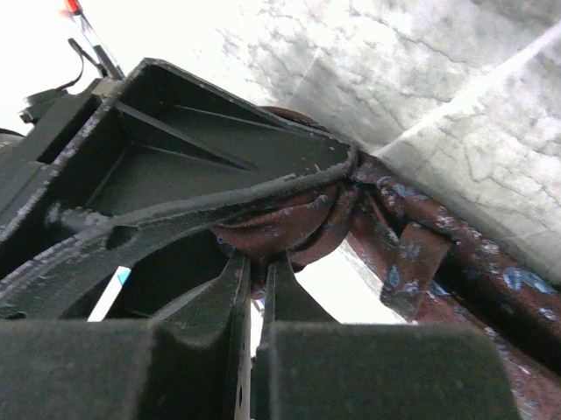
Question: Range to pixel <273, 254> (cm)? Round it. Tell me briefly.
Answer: Somewhere near 13 cm.

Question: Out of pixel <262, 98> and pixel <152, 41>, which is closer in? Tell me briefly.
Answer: pixel <262, 98>

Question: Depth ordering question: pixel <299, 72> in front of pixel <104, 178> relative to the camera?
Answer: Nope

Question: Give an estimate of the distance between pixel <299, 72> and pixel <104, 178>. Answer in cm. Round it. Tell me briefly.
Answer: Approximately 8 cm.

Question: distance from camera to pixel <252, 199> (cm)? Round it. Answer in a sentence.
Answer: It's about 12 cm away.

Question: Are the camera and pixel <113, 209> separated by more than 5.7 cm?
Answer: Yep

